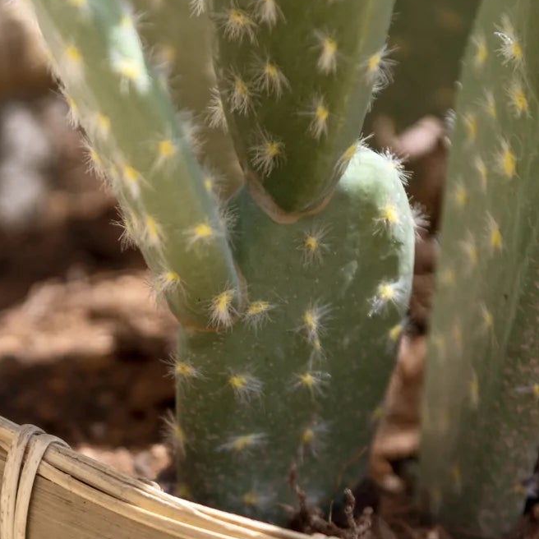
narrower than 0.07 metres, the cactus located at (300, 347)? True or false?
true
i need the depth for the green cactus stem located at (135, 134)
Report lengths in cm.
52.1 centimetres
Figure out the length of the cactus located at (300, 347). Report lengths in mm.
90 millimetres
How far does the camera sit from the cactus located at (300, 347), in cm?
56.0 centimetres
